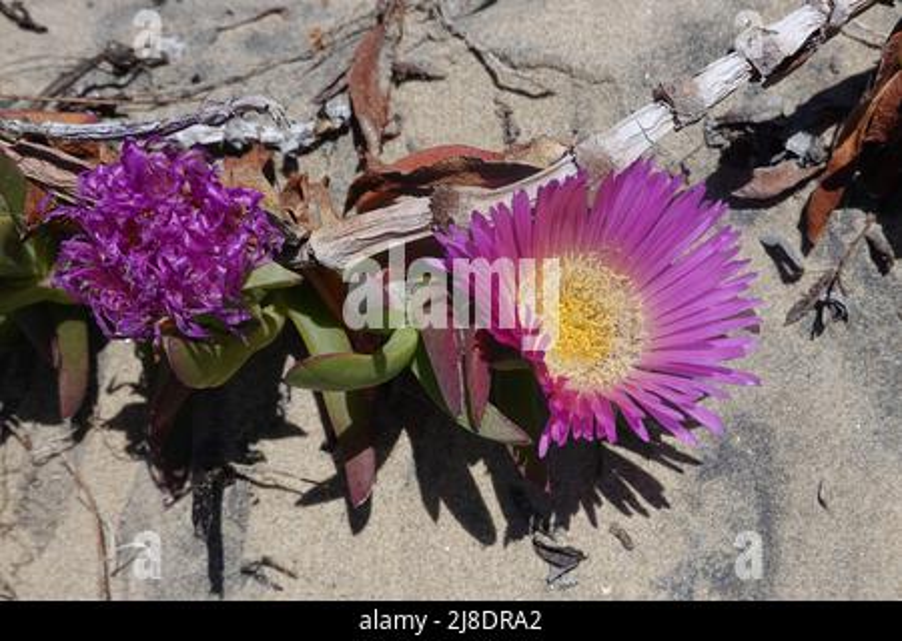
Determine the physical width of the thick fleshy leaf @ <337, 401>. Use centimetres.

About 1.1 cm across.

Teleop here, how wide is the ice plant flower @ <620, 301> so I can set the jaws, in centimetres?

7.3 cm

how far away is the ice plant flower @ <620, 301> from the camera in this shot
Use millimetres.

Roughly 420 mm from the viewpoint.

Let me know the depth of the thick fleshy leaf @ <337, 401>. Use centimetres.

Somewhere near 42.0 cm.

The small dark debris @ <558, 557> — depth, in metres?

Maybe 0.436 m.

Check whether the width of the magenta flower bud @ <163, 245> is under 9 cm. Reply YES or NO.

YES

